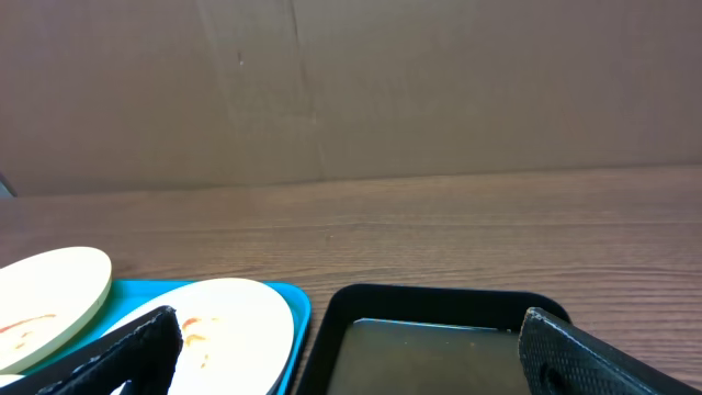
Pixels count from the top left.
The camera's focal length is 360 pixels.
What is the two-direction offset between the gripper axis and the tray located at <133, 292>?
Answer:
Left by 25.2 cm, down by 20.3 cm.
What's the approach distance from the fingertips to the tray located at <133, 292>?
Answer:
25.5 cm.
